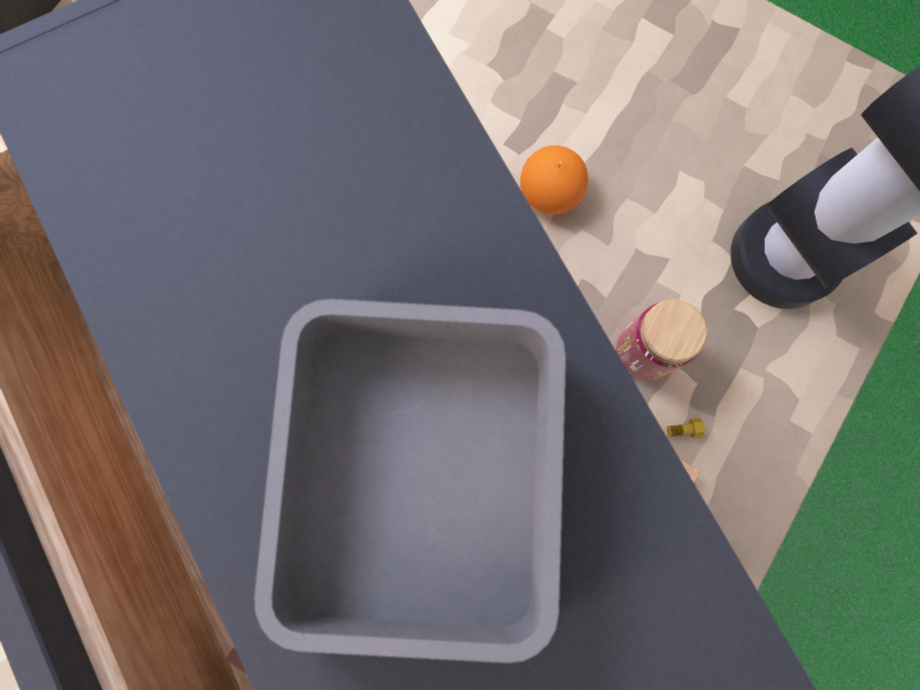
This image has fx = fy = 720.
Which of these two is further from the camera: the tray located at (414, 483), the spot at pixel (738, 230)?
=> the spot at pixel (738, 230)
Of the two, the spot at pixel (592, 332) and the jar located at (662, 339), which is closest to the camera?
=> the spot at pixel (592, 332)
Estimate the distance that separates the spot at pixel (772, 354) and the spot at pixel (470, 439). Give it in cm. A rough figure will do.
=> 66 cm
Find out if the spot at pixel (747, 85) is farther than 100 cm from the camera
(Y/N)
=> N
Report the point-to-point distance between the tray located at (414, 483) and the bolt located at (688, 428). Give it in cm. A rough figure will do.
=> 59 cm
